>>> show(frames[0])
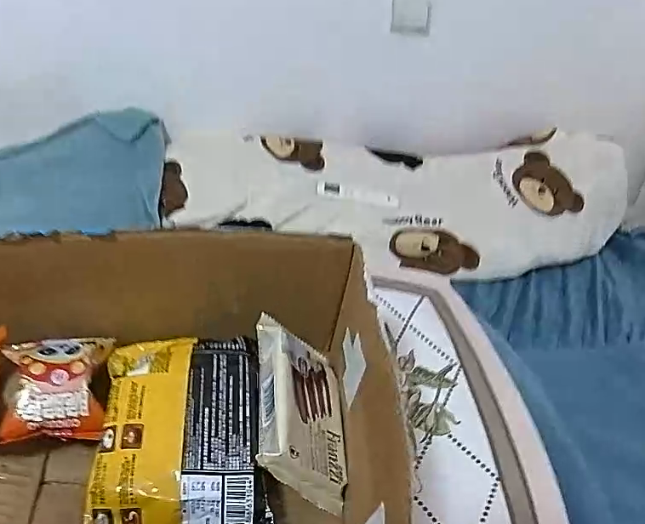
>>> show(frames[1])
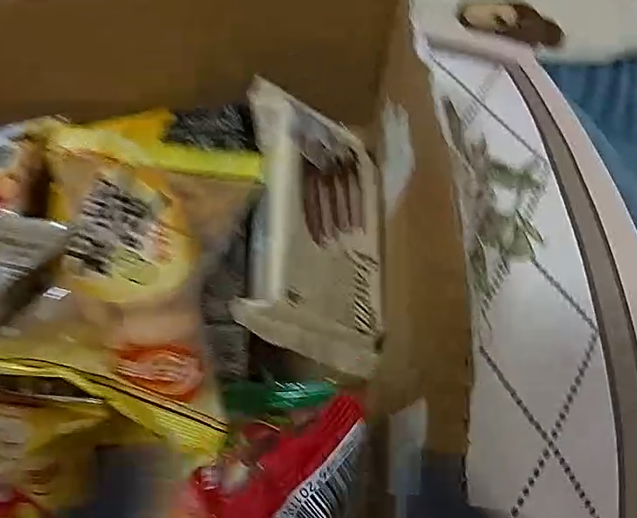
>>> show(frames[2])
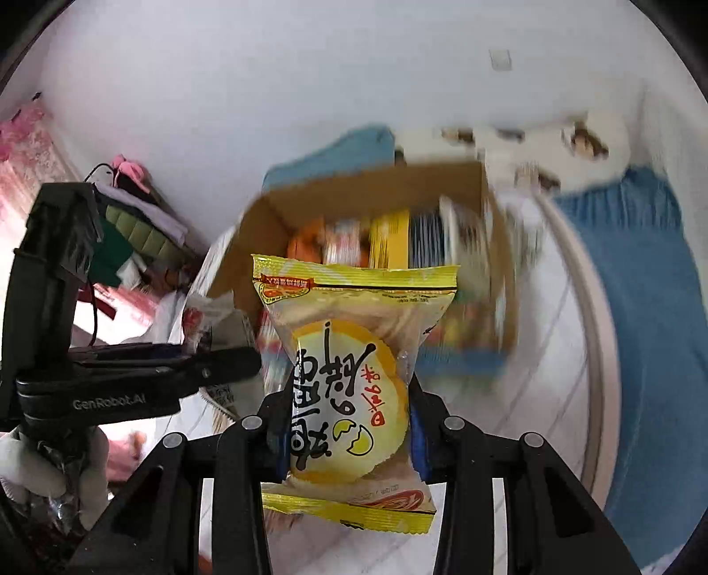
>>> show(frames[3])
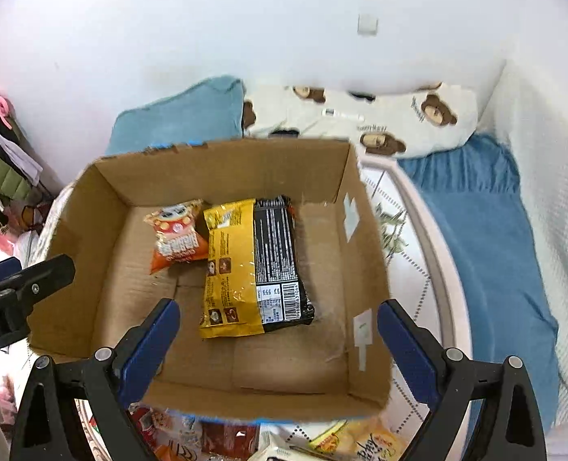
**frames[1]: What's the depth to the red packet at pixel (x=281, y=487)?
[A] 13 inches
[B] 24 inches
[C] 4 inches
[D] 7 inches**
D

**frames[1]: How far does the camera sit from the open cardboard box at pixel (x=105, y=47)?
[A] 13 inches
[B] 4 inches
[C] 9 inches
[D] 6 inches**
C

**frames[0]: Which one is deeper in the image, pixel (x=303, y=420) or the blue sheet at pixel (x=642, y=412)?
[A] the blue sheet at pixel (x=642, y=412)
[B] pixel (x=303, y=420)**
A

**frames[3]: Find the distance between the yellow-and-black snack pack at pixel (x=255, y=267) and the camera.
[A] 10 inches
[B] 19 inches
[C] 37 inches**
A

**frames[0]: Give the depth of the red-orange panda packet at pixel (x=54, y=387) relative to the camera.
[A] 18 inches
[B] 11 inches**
B

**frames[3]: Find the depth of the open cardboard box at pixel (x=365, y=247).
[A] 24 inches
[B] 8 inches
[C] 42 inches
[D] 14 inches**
B

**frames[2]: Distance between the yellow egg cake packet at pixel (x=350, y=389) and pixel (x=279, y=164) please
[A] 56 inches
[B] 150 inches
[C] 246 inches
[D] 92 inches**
A

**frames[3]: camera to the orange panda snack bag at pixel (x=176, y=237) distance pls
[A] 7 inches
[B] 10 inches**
B

